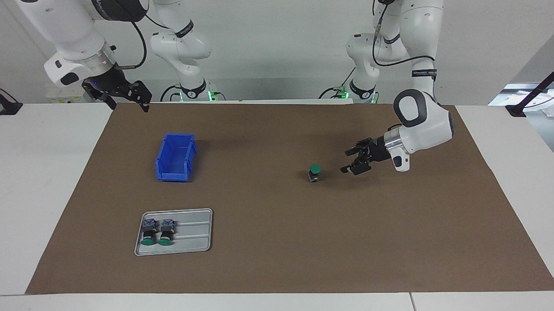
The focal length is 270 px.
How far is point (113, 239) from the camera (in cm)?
86.5
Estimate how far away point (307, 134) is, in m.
1.138
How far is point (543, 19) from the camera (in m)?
1.610
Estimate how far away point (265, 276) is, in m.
0.810
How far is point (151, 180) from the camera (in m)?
0.993
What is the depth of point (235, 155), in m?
1.070
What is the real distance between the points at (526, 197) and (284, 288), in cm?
95.9
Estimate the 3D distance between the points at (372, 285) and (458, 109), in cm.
94.2
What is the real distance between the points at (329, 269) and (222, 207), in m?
0.411
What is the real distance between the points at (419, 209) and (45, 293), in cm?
120.3
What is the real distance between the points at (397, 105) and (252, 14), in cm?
111.6
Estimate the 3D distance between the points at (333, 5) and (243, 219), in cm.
128.3
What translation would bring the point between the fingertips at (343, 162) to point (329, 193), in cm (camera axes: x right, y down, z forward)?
-4.0, 11.6, 4.9
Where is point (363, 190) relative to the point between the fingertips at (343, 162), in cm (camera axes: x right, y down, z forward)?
8.9, 10.6, 6.0
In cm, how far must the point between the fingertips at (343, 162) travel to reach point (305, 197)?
18.5
